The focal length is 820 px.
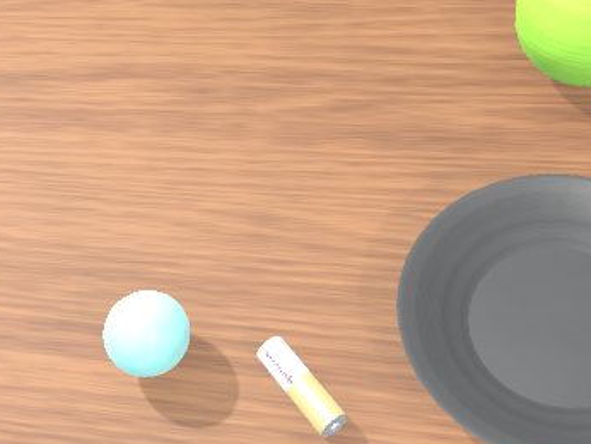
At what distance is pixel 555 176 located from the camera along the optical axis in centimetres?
40.4

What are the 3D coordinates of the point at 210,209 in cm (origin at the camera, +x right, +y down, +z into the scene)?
(-4.6, -0.7, 45.1)

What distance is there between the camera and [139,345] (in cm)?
36.8

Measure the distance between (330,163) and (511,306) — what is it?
13.1 cm

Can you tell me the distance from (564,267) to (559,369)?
54mm

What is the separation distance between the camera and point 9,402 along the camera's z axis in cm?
40.1

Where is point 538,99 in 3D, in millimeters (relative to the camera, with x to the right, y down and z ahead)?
(138, -69, 462)

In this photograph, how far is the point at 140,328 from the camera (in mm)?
369

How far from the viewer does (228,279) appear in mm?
423

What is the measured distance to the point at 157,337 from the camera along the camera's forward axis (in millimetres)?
370

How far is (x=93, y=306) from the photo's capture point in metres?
0.426

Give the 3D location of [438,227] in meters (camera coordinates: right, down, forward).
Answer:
(0.069, 0.003, 0.398)

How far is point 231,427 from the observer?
1.233 ft

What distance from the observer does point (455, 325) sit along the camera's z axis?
0.380m
